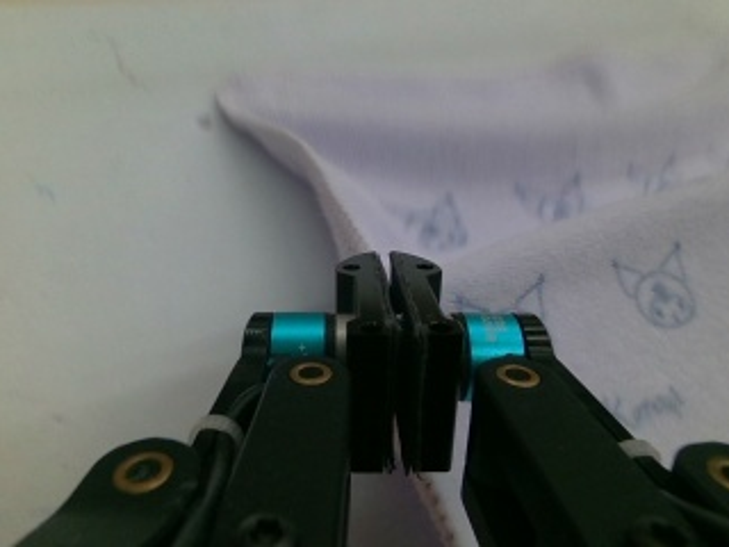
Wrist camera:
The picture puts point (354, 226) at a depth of 150 mm.
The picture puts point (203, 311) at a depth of 131 mm.
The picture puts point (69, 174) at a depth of 150 mm.
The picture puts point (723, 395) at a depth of 146 mm.
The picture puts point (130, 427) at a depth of 109 mm.
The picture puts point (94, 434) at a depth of 107 mm.
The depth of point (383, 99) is 201 mm.
